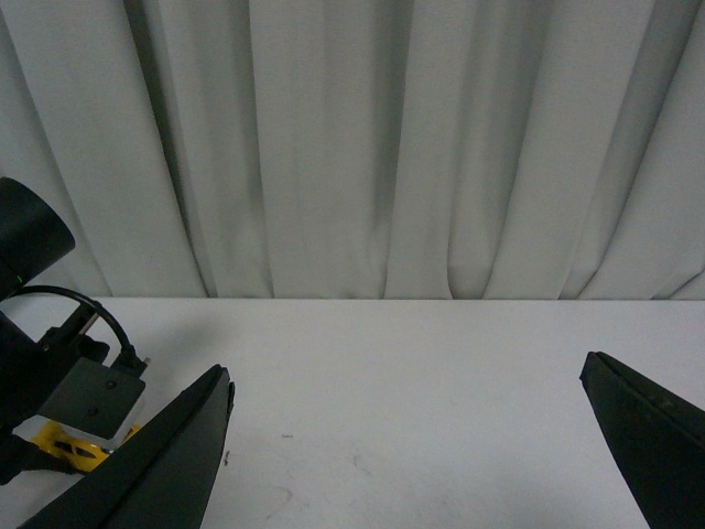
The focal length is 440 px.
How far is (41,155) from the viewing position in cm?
47.8

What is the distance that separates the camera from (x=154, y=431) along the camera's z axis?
0.250ft

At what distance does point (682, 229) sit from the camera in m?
0.496

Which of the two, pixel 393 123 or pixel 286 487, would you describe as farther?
pixel 393 123

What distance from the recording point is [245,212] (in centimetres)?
52.3

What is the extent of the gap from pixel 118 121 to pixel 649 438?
0.502 meters

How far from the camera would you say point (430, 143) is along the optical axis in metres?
0.447

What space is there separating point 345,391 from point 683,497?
0.393m

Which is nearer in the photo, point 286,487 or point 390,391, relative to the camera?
point 286,487

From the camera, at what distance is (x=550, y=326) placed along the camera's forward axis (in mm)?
541

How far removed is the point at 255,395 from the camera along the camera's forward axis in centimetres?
45.0

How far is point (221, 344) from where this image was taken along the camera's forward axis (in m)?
0.518

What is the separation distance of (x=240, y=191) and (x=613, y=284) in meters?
0.481

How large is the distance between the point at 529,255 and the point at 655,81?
212 mm

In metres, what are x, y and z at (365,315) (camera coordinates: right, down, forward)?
(0.016, 0.059, 0.564)

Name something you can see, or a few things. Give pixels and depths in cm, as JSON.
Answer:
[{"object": "toy", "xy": [66, 450], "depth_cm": 35.8}]

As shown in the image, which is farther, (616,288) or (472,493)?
(616,288)

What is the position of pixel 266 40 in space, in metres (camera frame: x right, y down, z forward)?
(-0.079, -0.209, 0.398)
